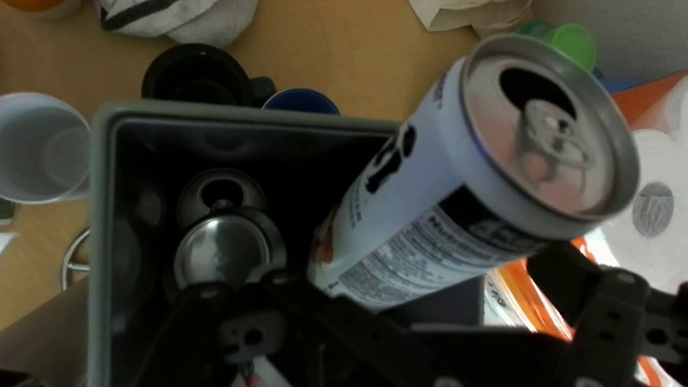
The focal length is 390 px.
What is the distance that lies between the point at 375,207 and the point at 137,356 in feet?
0.355

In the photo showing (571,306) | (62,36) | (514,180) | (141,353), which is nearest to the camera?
(514,180)

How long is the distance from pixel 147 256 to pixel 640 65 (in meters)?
0.570

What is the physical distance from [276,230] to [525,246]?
13.4cm

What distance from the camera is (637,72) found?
1.601ft

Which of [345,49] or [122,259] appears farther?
[345,49]

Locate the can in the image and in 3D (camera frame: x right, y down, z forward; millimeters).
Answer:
(425, 204), at (21, 3, 104)

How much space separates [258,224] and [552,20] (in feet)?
1.838

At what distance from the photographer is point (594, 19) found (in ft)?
1.678

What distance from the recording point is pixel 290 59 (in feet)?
1.666

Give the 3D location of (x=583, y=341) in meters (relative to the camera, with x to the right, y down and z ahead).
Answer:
(0.050, 0.031, 0.083)

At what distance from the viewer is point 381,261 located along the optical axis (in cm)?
13.3

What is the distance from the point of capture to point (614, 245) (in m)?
0.259

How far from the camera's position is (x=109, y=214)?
0.402ft

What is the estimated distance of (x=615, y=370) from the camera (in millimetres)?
73

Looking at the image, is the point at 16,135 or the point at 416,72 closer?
the point at 16,135

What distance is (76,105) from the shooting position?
0.430 m

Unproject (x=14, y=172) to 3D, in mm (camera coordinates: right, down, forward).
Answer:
(-277, -19, 330)
